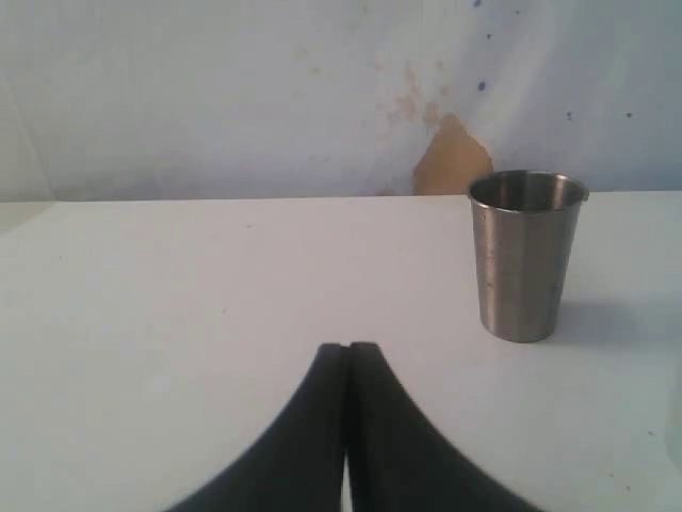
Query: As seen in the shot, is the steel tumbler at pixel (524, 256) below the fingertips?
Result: no
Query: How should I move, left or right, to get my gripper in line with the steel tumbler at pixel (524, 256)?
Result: right
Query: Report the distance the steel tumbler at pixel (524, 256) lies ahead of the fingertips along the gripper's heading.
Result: 0.257 meters
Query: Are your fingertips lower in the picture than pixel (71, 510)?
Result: no
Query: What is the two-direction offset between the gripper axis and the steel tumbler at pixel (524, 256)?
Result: right 0.135 meters, then down 0.081 meters
